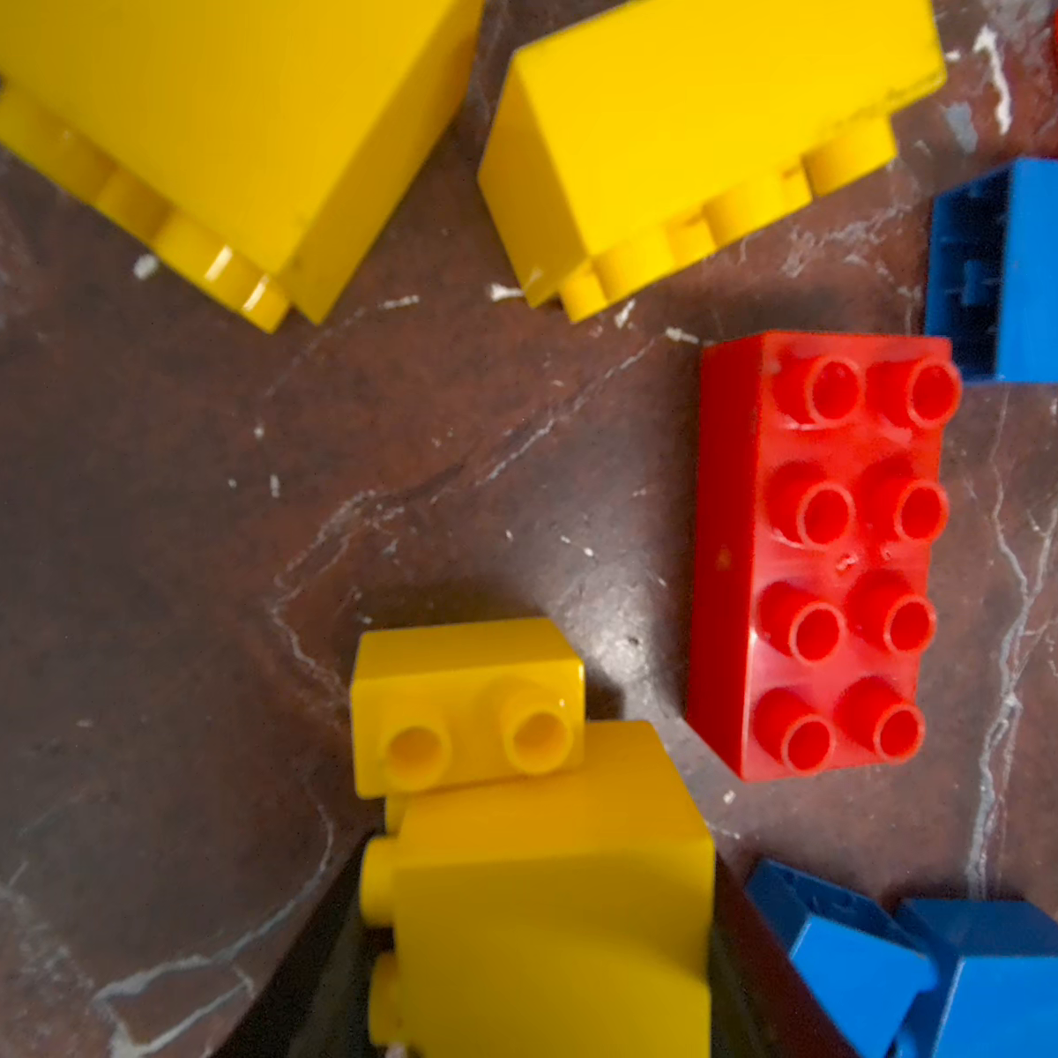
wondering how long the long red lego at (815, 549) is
0.061 meters
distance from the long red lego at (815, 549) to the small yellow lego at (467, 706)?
0.053 meters
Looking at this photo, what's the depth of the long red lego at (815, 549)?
0.085 meters
